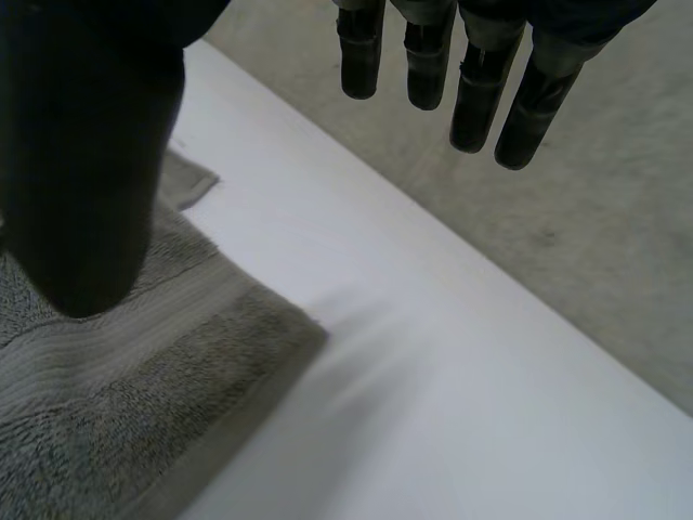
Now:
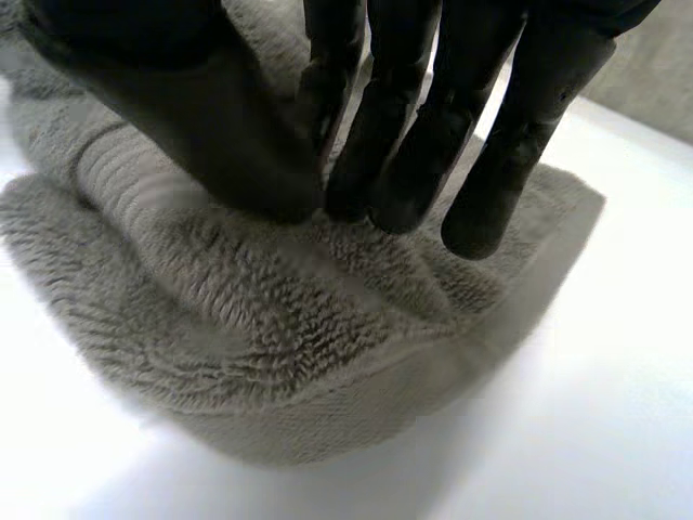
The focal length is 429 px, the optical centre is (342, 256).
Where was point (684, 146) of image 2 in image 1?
[473, 254]
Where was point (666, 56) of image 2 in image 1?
[464, 170]
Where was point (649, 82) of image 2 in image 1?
[451, 189]
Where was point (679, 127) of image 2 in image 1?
[472, 233]
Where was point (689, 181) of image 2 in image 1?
[451, 307]
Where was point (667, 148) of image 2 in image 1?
[454, 258]
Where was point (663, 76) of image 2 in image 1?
[461, 186]
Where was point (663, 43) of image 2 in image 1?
[462, 158]
